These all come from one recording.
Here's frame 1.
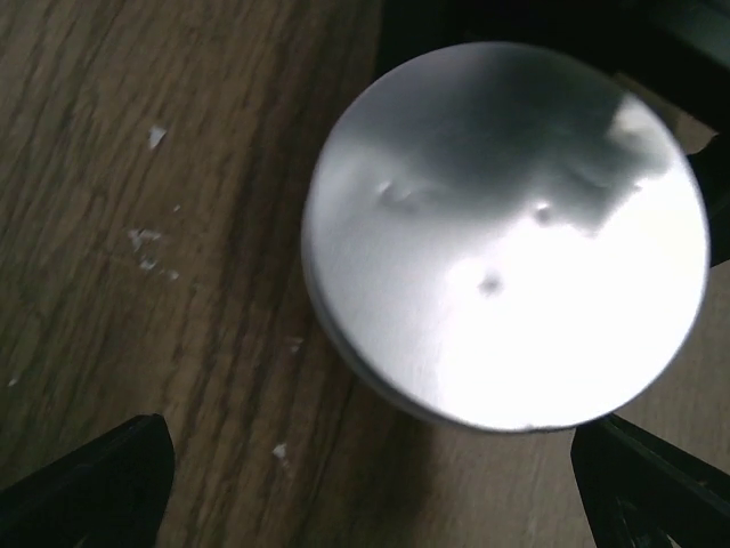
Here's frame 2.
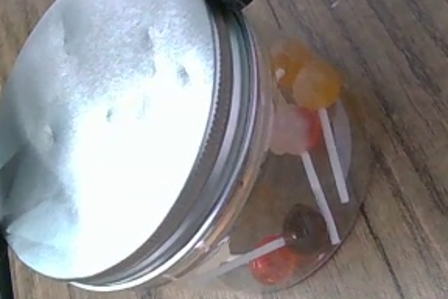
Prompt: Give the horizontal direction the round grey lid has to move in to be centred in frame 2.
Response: right

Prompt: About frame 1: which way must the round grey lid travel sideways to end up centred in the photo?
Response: left

